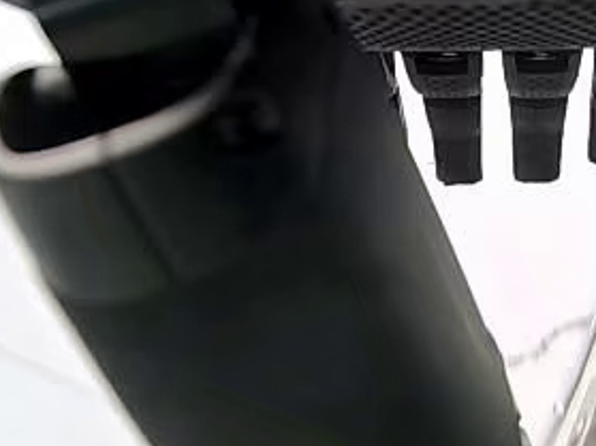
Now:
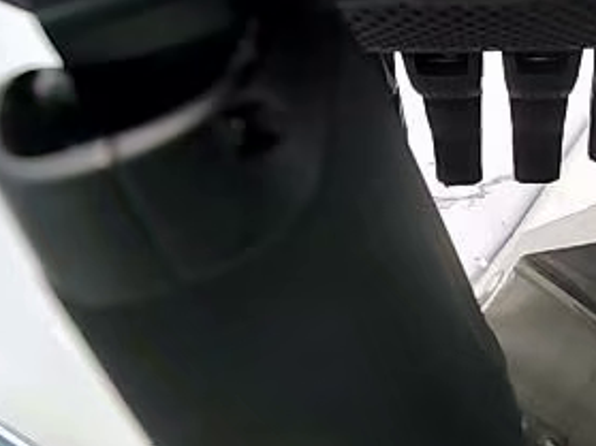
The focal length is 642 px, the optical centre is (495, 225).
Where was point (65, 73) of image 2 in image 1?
on the gripper
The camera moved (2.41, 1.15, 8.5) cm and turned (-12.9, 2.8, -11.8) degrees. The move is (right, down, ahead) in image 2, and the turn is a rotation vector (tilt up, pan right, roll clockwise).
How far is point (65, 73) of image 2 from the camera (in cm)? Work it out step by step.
Same point in image 1: it moves with the camera, so can't triangulate
Depth ~ 4.8 cm
